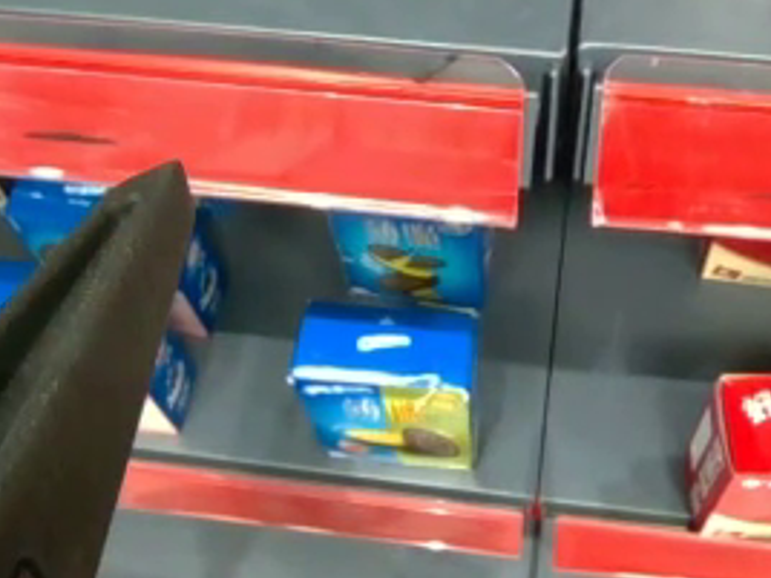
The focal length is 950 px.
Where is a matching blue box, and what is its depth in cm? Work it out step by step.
Position in the image: (384, 360)
Endpoints: (291, 379), (469, 389)
Span in the image = sqrt((469 - 291)^2 + (389 - 379)^2) = 178 px
True span: about 9.8 cm
Distance from the camera = focal length * true span / span in the image = 950 * 9.8 / 178 = 52.3 cm
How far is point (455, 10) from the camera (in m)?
0.266
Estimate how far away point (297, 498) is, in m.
0.614
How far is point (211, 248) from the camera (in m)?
0.673
